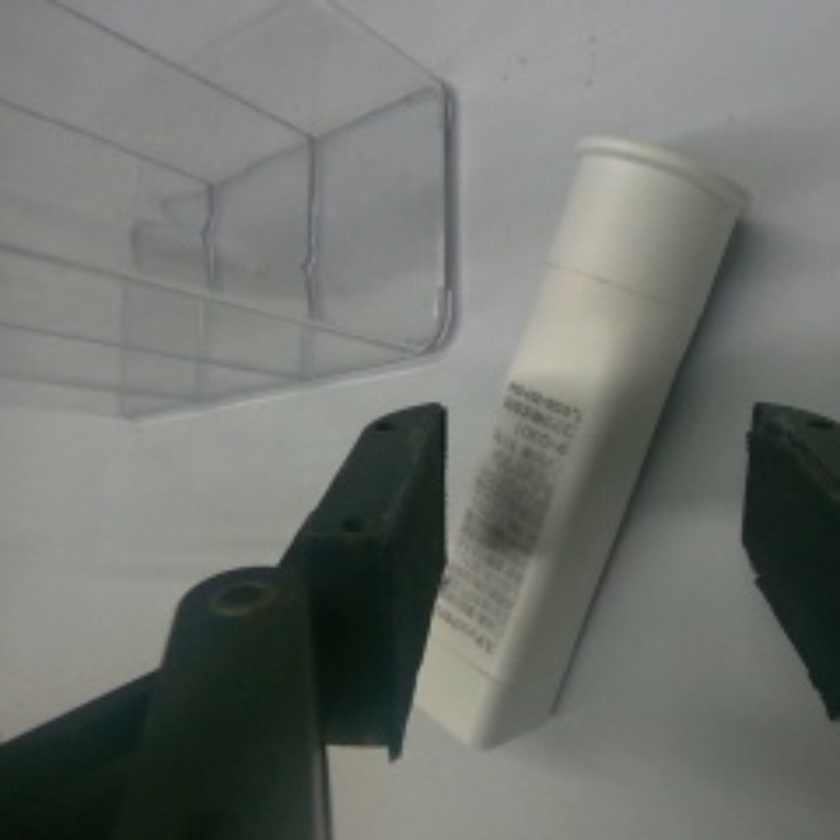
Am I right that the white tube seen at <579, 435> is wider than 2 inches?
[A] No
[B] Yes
A
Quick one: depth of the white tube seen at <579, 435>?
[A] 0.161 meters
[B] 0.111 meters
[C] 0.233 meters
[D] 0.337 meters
B
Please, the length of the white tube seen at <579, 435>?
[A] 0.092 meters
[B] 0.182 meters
A
